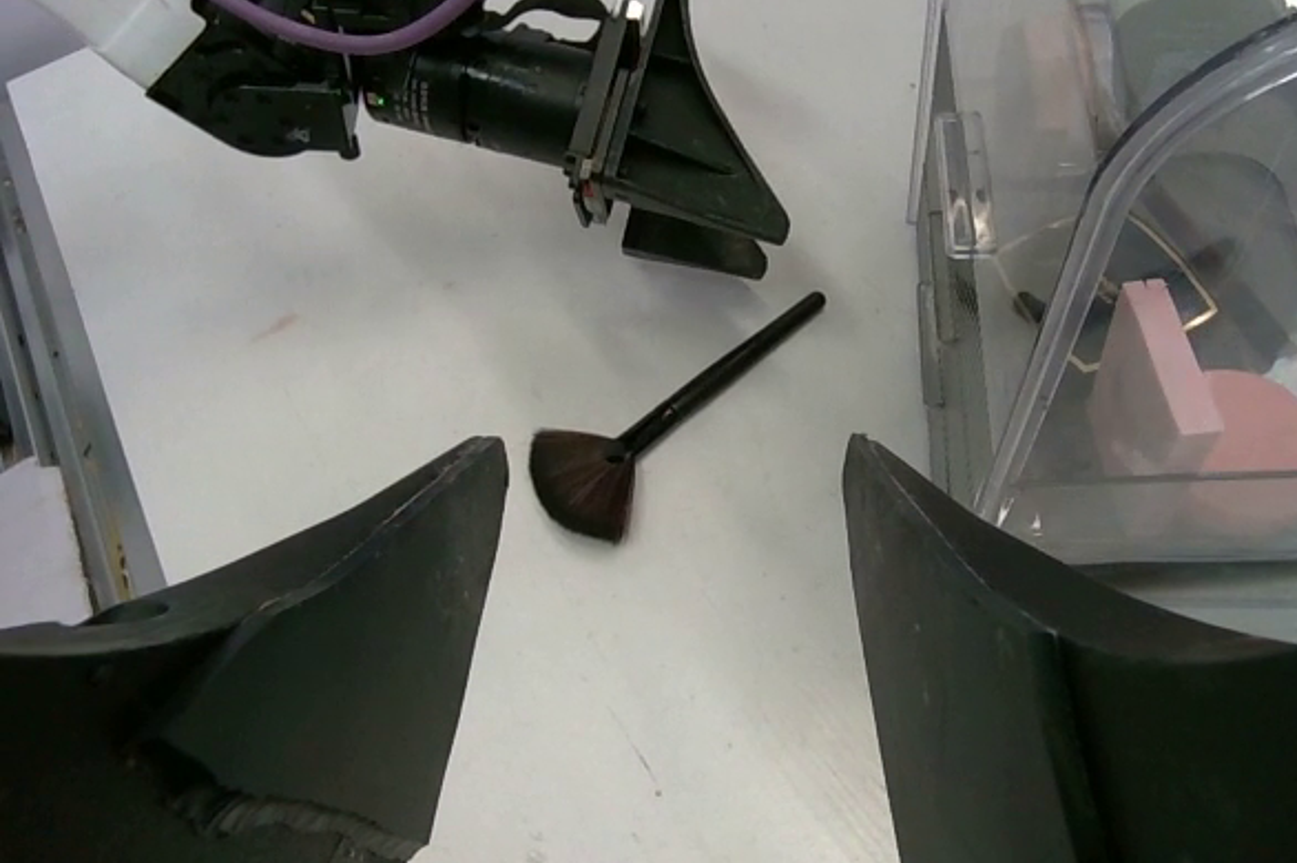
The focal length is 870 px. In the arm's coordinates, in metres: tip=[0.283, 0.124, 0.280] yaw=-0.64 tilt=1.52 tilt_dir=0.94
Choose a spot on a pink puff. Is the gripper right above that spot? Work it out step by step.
Pink puff: at (1253, 454)
Where the gripper would land: (751, 773)
Offset right in the image ≈ 0.176 m
Offset up in the image ≈ 0.071 m
Image right, in the arm's axes = (cos(yaw), sin(yaw)) = (cos(-0.64), sin(-0.64)) = (0.802, -0.597)
Image up, in the arm's axes = (-sin(yaw), cos(yaw)) = (0.597, 0.802)
Move = offset right × image right + offset up × image up = 0.176 × (0.802, -0.597) + 0.071 × (0.597, 0.802) = (0.184, -0.048) m
New position = tip + move = (0.283, 0.124) + (0.184, -0.048) = (0.467, 0.076) m
Length of the move = √(0.184² + (-0.048)²) = 0.190 m
Lined up (within 0.02 m)? 0.190 ≥ 0.02, so no
